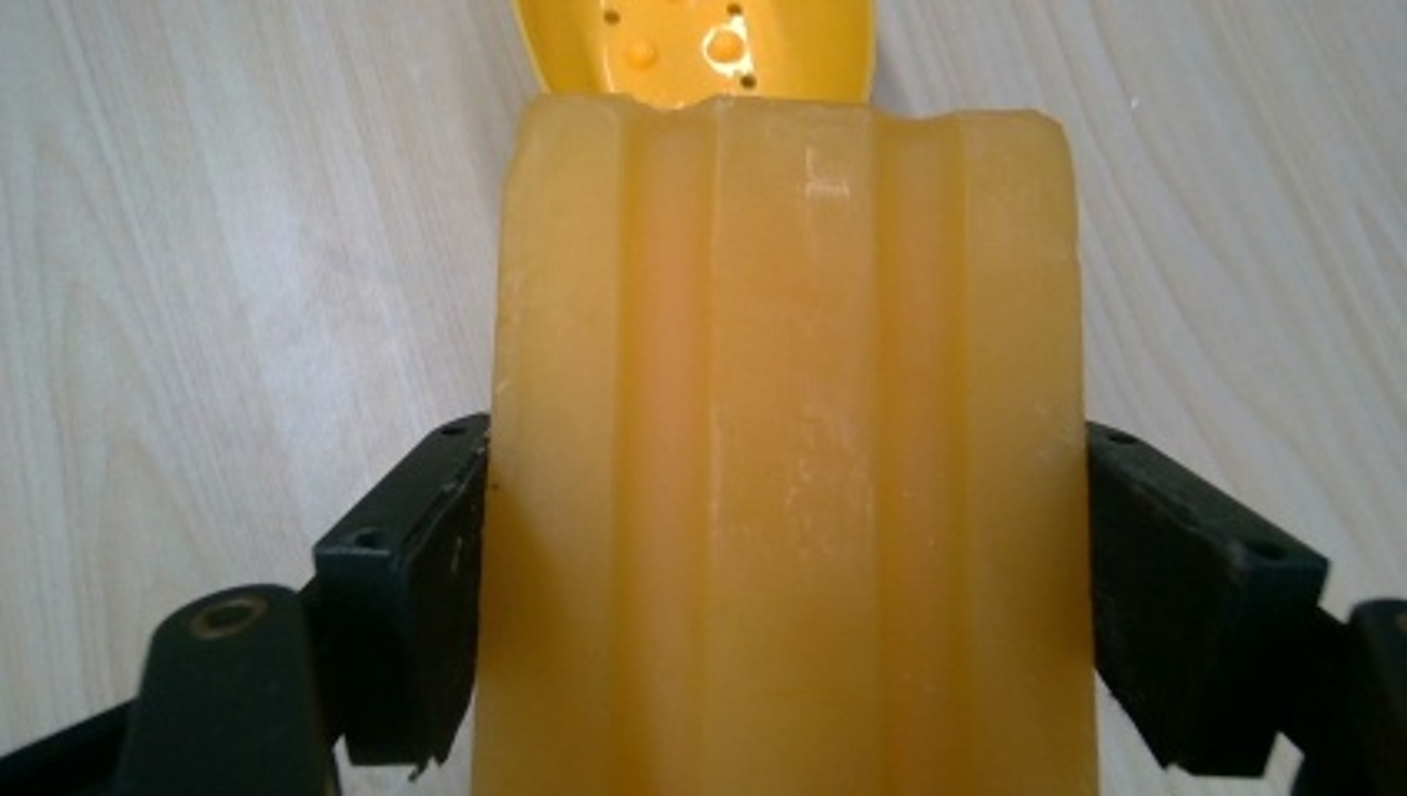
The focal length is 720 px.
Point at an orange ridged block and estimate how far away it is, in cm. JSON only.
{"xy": [784, 621], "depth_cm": 7.8}
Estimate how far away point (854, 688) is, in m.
0.08
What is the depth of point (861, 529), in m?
0.08
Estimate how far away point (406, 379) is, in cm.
19.2
